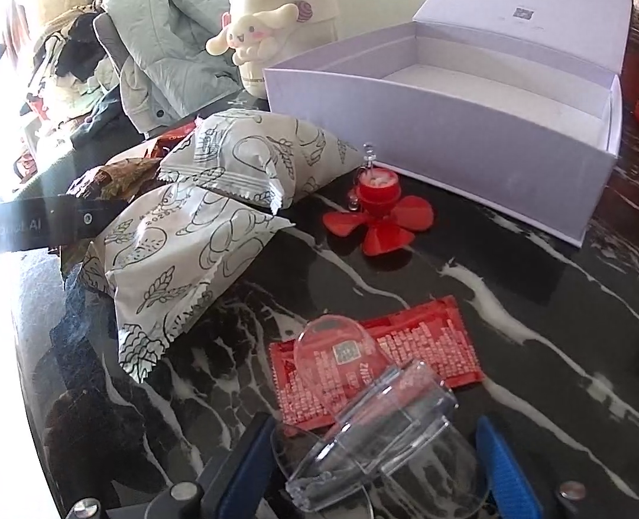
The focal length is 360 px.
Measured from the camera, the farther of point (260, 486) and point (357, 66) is point (357, 66).
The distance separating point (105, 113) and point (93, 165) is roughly 14.8 cm.
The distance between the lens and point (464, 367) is 12.3 cm.
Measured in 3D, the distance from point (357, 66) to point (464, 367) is 28.7 cm.
